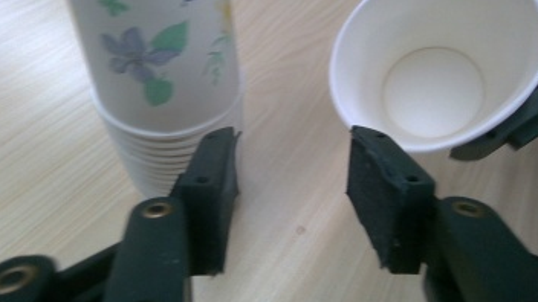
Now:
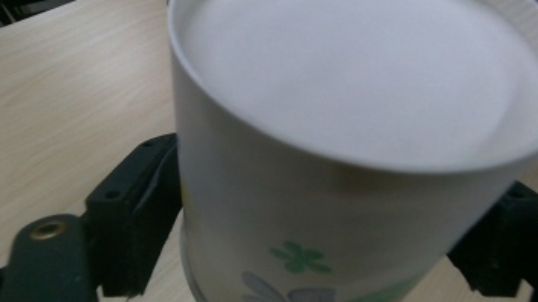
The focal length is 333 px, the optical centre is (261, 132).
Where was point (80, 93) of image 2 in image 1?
[7, 57]
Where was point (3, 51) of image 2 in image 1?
out of view
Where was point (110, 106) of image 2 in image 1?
[37, 65]
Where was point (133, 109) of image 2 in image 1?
[58, 66]
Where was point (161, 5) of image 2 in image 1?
out of view
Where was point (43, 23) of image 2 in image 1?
out of view
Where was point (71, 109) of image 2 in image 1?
out of view
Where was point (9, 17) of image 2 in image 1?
out of view
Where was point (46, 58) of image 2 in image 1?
out of view
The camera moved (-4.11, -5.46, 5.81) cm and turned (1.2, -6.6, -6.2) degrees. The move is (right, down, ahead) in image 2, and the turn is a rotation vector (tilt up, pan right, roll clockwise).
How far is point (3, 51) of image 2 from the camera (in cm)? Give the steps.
Same point in image 1: out of view, so can't triangulate
Depth by eye ≈ 30.7 cm
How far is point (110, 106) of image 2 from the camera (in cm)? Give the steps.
Same point in image 1: (37, 65)
Lens distortion: small
Without the rotation = (37, 65) rotated by (-1.2, 6.6, 6.2) degrees = (97, 56)
Disparity in y = 56 - 106 = -50 px
Pixels from centre = 56 - 132 = -76 px
Depth = (focal length × move down - pixels from centre × move ahead) / disparity = (333 × (-5.46) - (-76) × 5.81) / (-50) = (-1818.18 - (-441.56)) / (-50) = -1376.62 / (-50) = 27.5 cm
